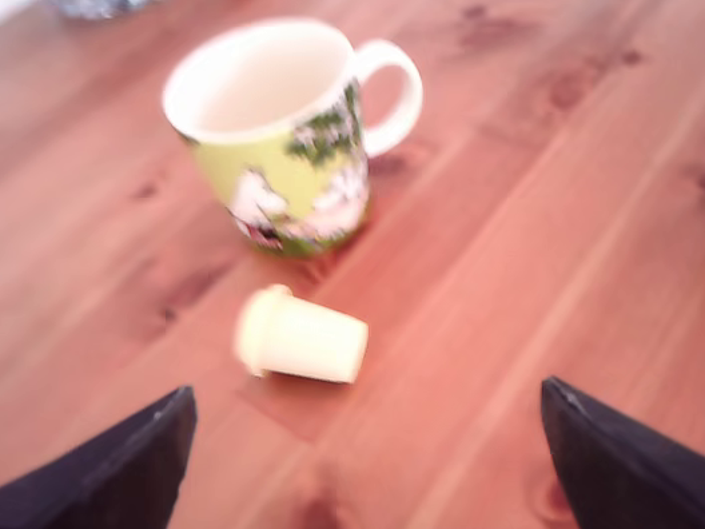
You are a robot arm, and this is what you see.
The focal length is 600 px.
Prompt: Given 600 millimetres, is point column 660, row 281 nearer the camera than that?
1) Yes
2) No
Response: 1

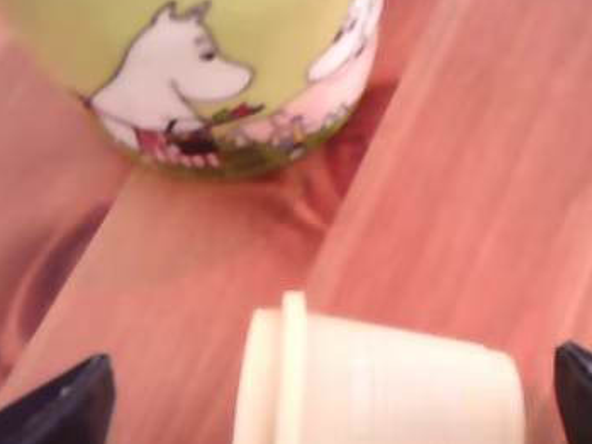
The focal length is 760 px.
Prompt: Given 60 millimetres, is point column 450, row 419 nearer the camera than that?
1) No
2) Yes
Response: 1

